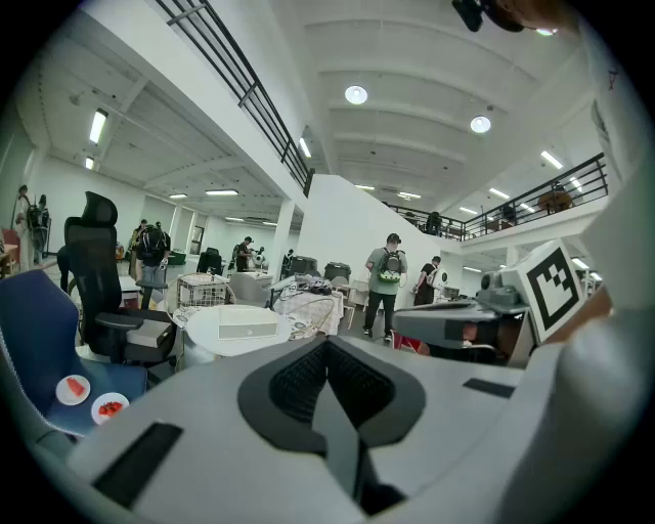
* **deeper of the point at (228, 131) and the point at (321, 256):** The point at (321, 256).
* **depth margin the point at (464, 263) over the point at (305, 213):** 1.55 m.
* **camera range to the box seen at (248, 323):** 0.56 m.
